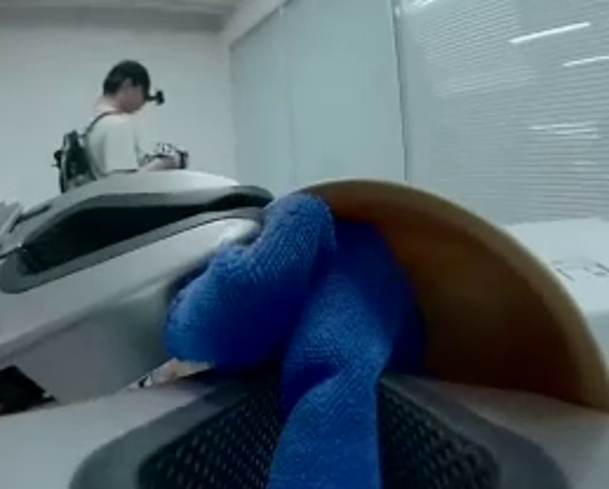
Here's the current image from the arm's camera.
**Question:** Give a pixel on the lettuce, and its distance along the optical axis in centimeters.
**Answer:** This photo doesn't show any lettuce.

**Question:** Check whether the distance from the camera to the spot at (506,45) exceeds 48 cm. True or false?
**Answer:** true

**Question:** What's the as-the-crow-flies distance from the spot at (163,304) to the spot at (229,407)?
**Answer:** 3.0 cm

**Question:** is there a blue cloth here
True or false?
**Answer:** true

